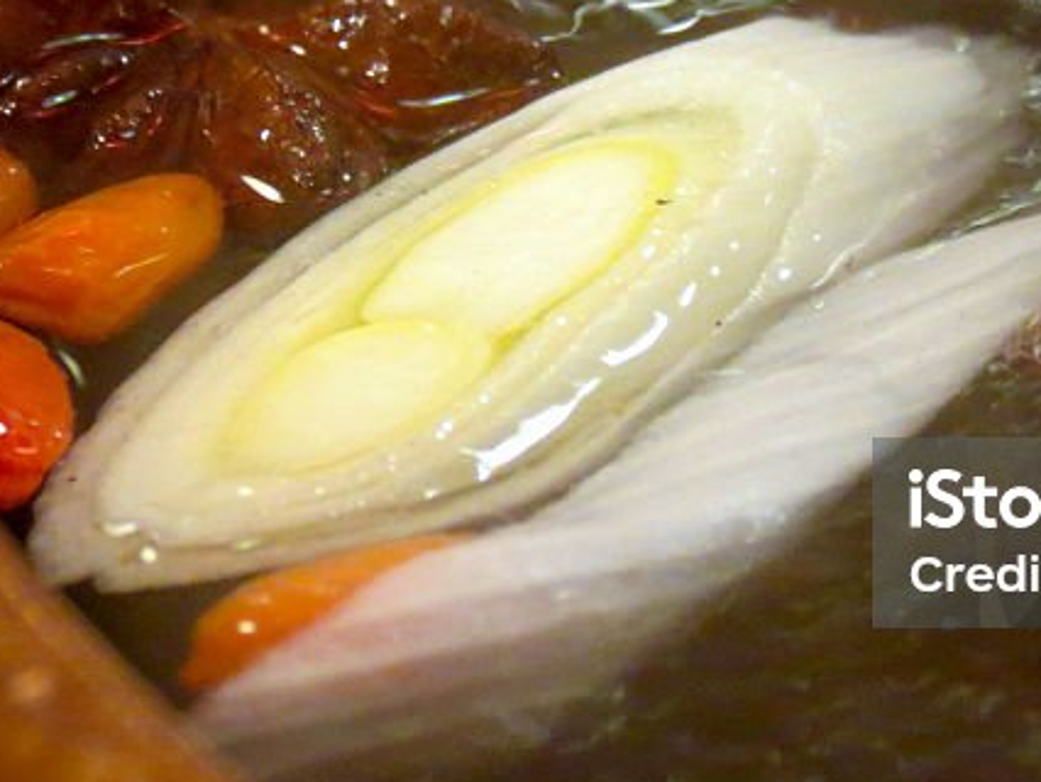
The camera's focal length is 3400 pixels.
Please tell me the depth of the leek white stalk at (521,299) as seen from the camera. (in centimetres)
It's about 17.5 centimetres away.
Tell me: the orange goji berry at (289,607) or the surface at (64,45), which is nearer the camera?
The closer one is the orange goji berry at (289,607).
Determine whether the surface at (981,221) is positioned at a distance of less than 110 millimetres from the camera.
No.
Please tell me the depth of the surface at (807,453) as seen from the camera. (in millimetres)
Roughly 171 millimetres from the viewpoint.
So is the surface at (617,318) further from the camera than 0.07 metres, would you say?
Yes.
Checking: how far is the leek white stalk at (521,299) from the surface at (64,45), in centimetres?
Close to 3.5 centimetres.
